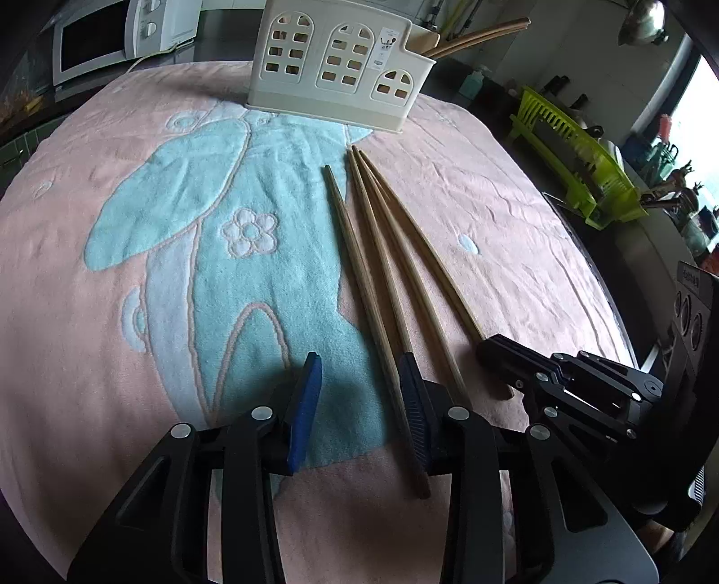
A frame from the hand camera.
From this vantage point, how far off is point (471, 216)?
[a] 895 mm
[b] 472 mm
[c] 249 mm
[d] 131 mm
[c]
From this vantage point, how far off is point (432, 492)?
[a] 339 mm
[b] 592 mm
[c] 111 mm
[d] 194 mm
[c]
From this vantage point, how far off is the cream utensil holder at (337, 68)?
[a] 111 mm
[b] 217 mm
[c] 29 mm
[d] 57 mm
[b]
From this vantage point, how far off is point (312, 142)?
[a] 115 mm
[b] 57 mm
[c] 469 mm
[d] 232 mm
[d]
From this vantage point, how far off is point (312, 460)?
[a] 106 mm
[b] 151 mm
[a]
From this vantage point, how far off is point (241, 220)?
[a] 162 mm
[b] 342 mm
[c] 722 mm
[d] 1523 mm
[a]
